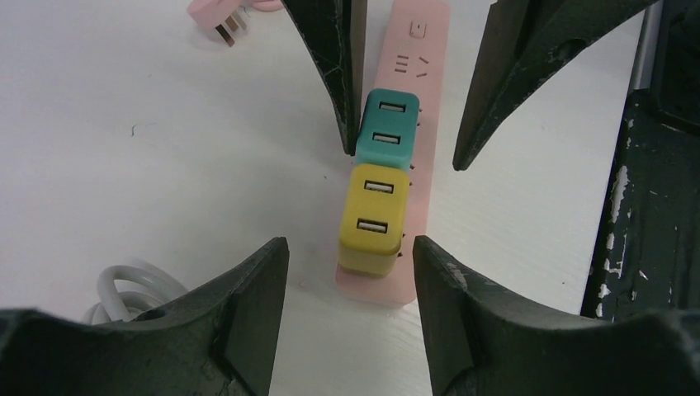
Seen from the camera, which direction should I sweep my arm to get from the pink three-pin plug at column 217, row 18 over to the yellow plug at column 373, row 217: left or right?
Right.

Would shifting the yellow plug at column 373, row 217 to the right, in the camera's view, reduce its clearance from the pink three-pin plug at column 217, row 18?
No.

If a ripple spread out evenly in all directions from the camera, which object would it pass first, the pink three-pin plug at column 217, row 18 or the yellow plug at column 373, row 217?
The yellow plug.

Cropping slivers off the image's lower edge, which object is lost sooner, the pink three-pin plug at column 217, row 18 or the yellow plug at column 373, row 217?
The yellow plug.

